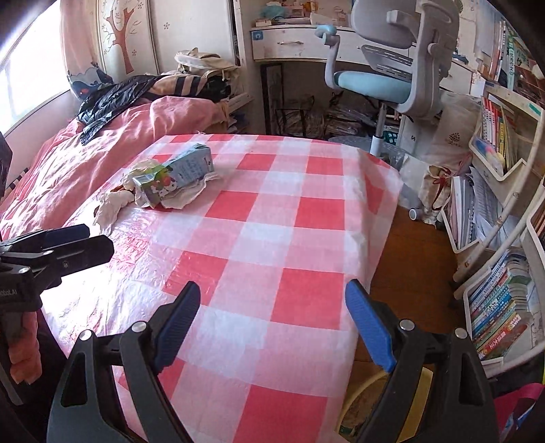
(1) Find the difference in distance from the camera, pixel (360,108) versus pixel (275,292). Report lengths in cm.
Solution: 103.0cm.
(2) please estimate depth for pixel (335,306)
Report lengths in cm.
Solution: 16.1cm.
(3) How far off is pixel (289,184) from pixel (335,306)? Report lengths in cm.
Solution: 17.9cm.
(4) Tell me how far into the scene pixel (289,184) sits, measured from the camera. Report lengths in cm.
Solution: 28.5cm.
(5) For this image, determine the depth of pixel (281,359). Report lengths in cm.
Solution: 13.4cm.
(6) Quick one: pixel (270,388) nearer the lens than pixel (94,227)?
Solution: Yes.
